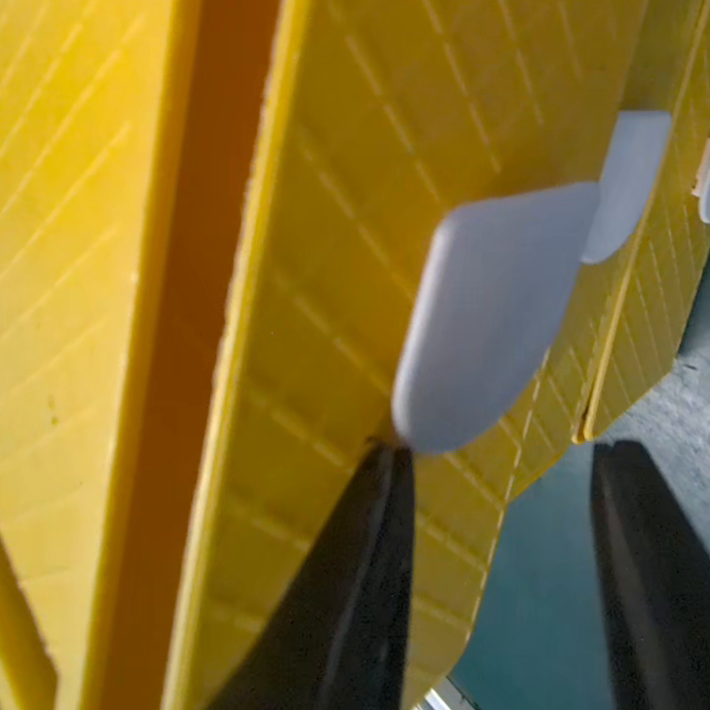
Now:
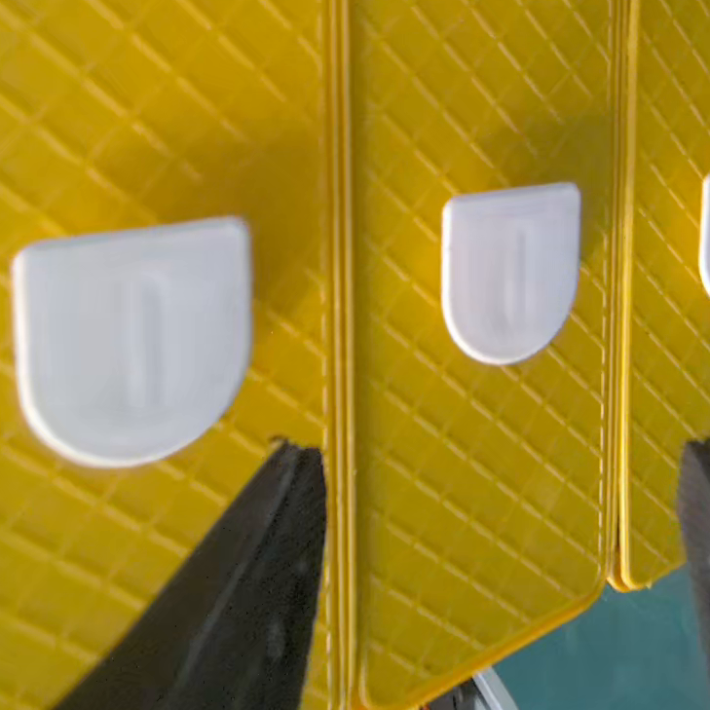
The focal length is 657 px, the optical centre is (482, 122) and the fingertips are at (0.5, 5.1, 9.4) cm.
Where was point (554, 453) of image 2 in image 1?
[575, 336]
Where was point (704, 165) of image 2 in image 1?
out of view
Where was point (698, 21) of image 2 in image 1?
out of view
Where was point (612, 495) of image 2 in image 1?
[595, 368]
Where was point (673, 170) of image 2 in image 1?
[699, 104]
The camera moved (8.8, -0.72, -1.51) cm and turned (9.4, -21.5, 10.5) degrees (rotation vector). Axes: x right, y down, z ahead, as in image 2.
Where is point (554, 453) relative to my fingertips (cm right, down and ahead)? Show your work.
Match in image 1: (575, 336)
Lens distortion: small
Corrected for the turn = (575, 336) rotated by (-9.4, 21.5, -10.5) degrees = (934, 458)
Parallax in x = 934 - 554 = 380 px
Pixels from centre = 934 - 482 = 452 px
Depth = (focal length * move right - pixels from centre * move ahead) / parallax = (657 * 8.8 - 452 * (-1.51)) / 380 = (5781.6 - (-682.52)) / 380 = 6464.12 / 380 = 17.0 cm
Right of the camera: about 1.9 cm
Down from the camera: about 8.0 cm
From the fingertips = (right, down, depth) - fingertips = (1.9, 8.0, 17.0) - (0.5, 5.1, 9.4) = (1.4, 2.9, 7.6) cm
Would the fingertips close on that exact spot? no
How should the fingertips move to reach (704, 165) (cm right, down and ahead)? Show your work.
Match in image 1: out of view, so can't triangulate
Estimated depth: about 18.8 cm
Right of the camera = (x - centre x) * depth / focal length = (704 - 482) * 18.8 / 657 = 6.4 cm
Down from the camera = (y - centre y) * depth / focal length = (165 - 122) * 18.8 / 657 = 1.2 cm
From the fingertips = (right, down, depth) - fingertips = (6.4, 1.2, 18.8) - (0.5, 5.1, 9.4) = (5.9, -3.9, 9.4) cm
Would the fingertips close on that exact spot? no
